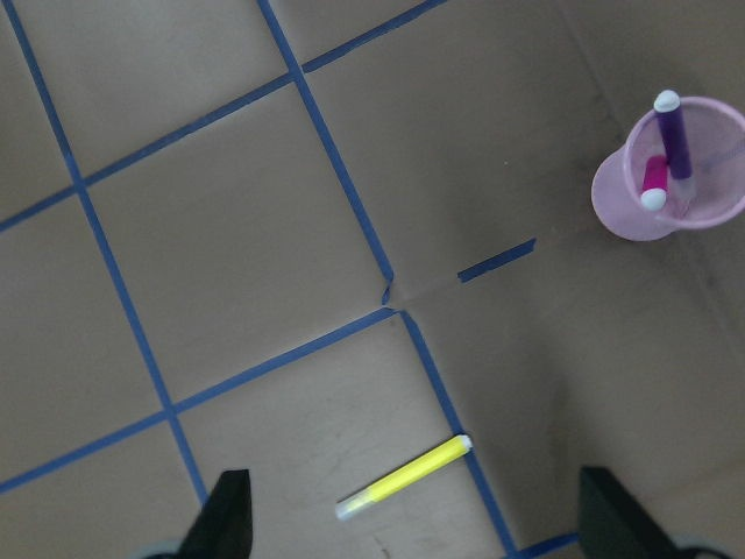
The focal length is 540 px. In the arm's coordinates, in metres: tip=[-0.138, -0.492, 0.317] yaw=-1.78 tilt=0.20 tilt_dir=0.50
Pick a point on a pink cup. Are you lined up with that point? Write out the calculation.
Pink cup: at (715, 127)
Where the gripper would land: (438, 363)
Gap right in the picture ≈ 0.200 m
Gap up in the picture ≈ 0.174 m
Picture right, in the arm's axes = (cos(yaw), sin(yaw)) = (cos(-1.78), sin(-1.78)) = (-0.208, -0.978)
Picture up, in the arm's axes = (-sin(yaw), cos(yaw)) = (0.978, -0.208)
Move = gap right · picture right + gap up · picture up = 0.200 · (-0.208, -0.978) + 0.174 · (0.978, -0.208) = (0.129, -0.232) m
New position = tip + move = (-0.138, -0.492) + (0.129, -0.232) = (-0.009, -0.724) m
Distance to move = √(0.129² + (-0.232)²) = 0.265 m
Lined up (within 0.02 m)? 0.265 ≥ 0.02, so no
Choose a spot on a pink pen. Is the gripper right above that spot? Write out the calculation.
Pink pen: at (655, 174)
Where the gripper would land: (438, 363)
Gap right in the picture ≈ 0.157 m
Gap up in the picture ≈ 0.142 m
Picture right, in the arm's axes = (cos(yaw), sin(yaw)) = (cos(-1.78), sin(-1.78)) = (-0.208, -0.978)
Picture up, in the arm's axes = (-sin(yaw), cos(yaw)) = (0.978, -0.208)
Move = gap right · picture right + gap up · picture up = 0.157 · (-0.208, -0.978) + 0.142 · (0.978, -0.208) = (0.106, -0.183) m
New position = tip + move = (-0.138, -0.492) + (0.106, -0.183) = (-0.032, -0.675) m
Distance to move = √(0.106² + (-0.183)²) = 0.211 m
Lined up (within 0.02 m)? 0.211 ≥ 0.02, so no
